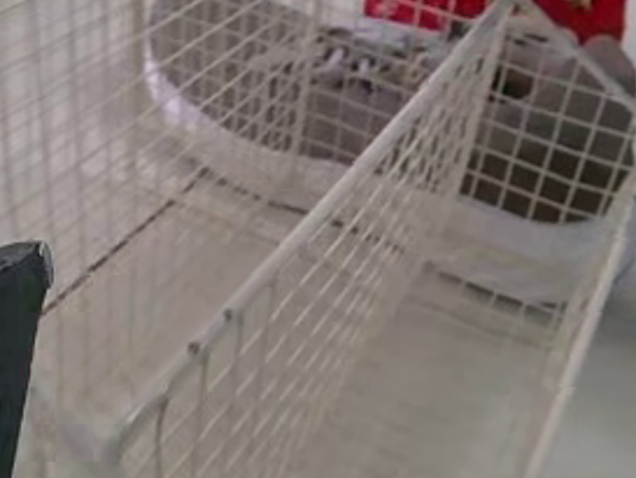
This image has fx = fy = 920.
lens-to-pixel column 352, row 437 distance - 0.340 m.
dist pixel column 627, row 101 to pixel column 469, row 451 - 0.139 m.
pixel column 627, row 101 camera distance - 0.327 m.
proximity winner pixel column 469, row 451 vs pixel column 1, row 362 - Pixel column 1, row 362.
